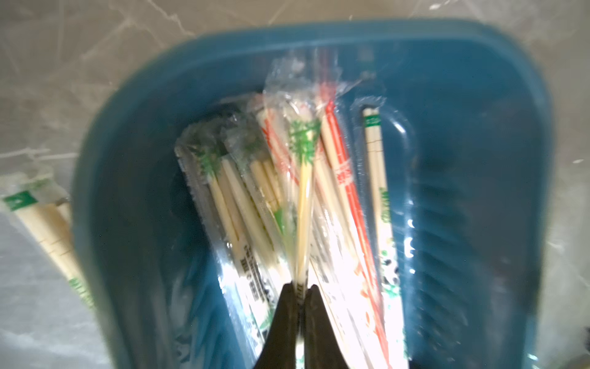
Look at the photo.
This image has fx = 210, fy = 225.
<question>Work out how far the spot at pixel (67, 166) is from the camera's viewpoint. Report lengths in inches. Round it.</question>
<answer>Estimated at 4 in.</answer>
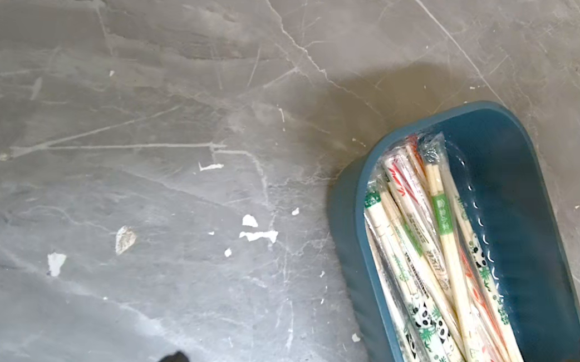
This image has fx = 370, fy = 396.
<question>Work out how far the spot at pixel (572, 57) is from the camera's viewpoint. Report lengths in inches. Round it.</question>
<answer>Estimated at 15 in.</answer>
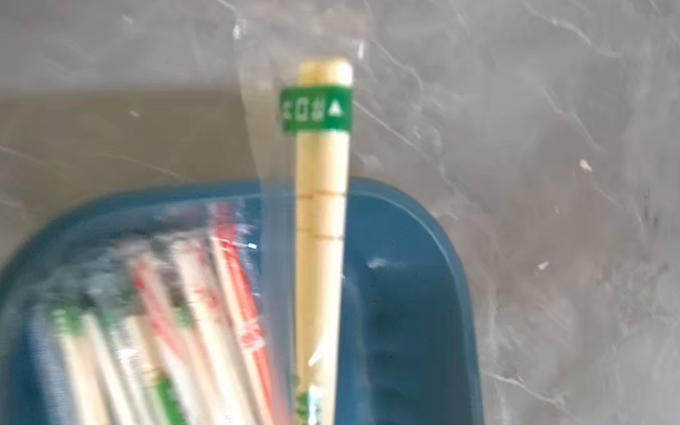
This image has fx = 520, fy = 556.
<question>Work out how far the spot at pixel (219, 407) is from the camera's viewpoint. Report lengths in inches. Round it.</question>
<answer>Estimated at 7 in.</answer>
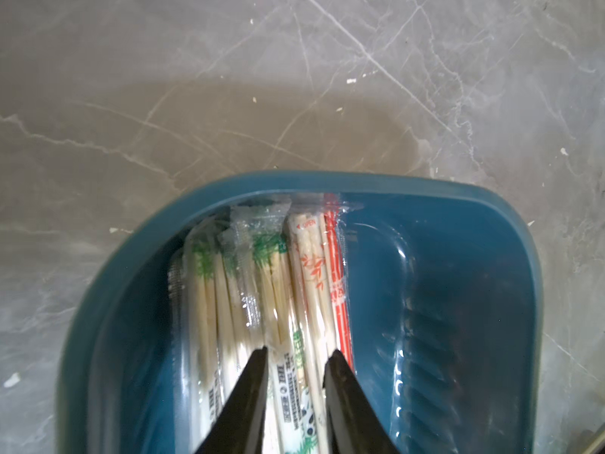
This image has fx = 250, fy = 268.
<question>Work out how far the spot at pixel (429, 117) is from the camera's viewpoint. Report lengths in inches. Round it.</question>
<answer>Estimated at 6 in.</answer>
